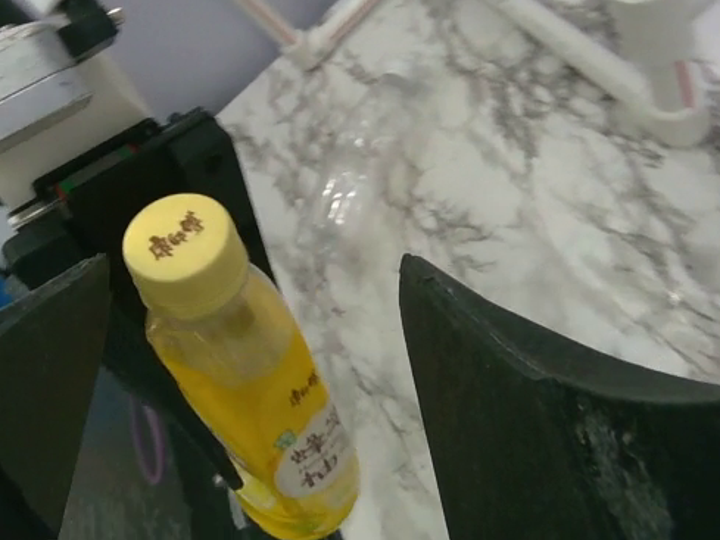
* **the yellow cap at [184, 250] real width (centimetres):** 2.9
* **estimated depth of the yellow cap at [184, 250] (centimetres):** 14.7
* **estimated depth of the yellow bottle at [223, 331] (centimetres):** 16.5
